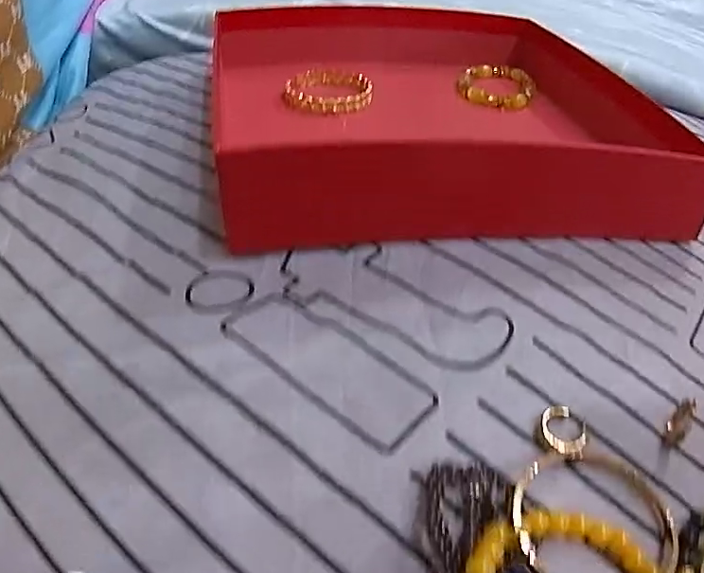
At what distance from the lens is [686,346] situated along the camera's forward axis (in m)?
0.214

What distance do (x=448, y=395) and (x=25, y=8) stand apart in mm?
381

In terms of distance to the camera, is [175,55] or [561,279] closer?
[561,279]

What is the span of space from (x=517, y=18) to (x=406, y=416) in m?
0.368

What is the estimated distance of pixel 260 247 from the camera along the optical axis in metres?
0.233

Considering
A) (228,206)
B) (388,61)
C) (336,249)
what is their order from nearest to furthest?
(228,206) < (336,249) < (388,61)

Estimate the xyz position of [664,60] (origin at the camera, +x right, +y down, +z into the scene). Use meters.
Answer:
(0.294, -0.228, 0.467)

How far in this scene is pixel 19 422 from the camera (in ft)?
0.543

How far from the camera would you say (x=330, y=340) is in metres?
0.201

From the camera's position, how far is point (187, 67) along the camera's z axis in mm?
417

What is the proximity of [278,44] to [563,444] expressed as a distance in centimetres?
34.3

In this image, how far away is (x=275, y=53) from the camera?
15.89 inches

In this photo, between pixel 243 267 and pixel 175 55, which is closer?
pixel 243 267

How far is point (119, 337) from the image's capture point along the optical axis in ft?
0.644

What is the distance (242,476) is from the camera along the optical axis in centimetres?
15.8

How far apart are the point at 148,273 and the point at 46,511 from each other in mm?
108

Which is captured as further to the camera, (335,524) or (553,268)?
(553,268)

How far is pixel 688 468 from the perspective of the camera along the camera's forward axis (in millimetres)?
170

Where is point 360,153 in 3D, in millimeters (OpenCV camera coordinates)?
(4, -49, 212)

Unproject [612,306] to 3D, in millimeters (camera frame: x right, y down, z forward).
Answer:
(109, 4, 227)

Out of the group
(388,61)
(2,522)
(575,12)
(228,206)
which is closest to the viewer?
(2,522)

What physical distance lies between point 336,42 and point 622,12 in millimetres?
420

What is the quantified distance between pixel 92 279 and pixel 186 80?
0.746 feet
